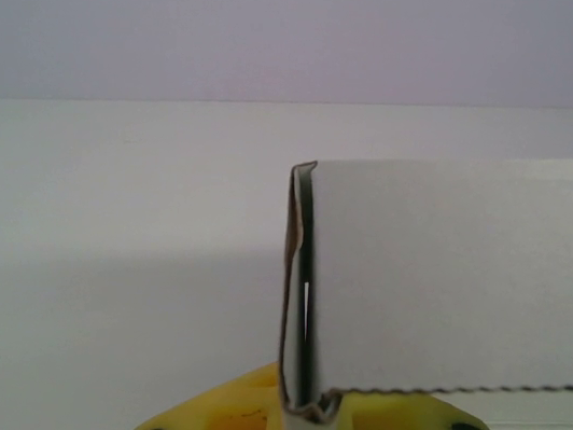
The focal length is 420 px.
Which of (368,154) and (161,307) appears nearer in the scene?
(161,307)

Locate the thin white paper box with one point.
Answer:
[470,274]

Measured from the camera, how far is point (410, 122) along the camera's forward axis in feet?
1.907

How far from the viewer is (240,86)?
1.760ft

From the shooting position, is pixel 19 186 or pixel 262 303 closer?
pixel 262 303

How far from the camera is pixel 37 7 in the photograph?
1.433 ft

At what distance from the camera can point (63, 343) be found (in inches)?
10.47

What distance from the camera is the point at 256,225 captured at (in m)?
0.376

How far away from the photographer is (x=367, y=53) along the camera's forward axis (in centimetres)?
54.4

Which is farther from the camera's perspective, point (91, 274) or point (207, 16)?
point (207, 16)

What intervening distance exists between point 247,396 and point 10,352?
9.83 inches

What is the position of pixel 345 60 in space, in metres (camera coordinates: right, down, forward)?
(0.076, -0.198, 0.545)

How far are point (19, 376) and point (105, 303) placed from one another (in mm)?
65

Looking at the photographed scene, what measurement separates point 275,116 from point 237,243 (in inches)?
9.05

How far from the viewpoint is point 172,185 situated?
1.309 ft

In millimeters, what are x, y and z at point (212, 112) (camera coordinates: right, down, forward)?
(-89, -123, 514)

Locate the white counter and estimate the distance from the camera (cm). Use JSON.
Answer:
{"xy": [103, 236], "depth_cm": 33.9}

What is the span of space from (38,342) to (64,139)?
9.21 inches

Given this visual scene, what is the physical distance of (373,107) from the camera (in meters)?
0.597
